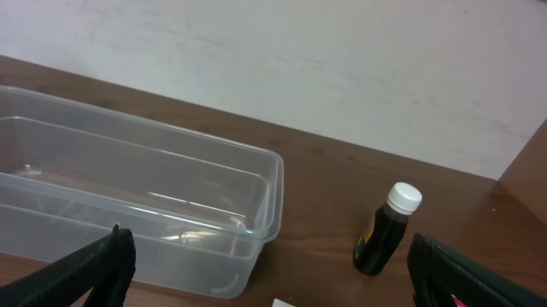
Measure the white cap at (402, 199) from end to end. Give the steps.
True size ≈ 3.1 cm
Edges: (397, 211), (410, 185)
Size in pixels = √((410 - 397)² + (211 - 185)²) = 29 px
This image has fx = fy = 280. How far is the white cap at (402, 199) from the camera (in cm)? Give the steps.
Depth = focal length × true size / size in pixels = 280 × 3.1 / 29 = 29.9 cm
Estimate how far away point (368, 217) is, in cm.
41.7
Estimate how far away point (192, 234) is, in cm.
20.0
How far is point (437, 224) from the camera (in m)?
0.444
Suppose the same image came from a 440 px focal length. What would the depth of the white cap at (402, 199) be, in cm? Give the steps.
Depth = focal length × true size / size in pixels = 440 × 3.1 / 29 = 47.0 cm
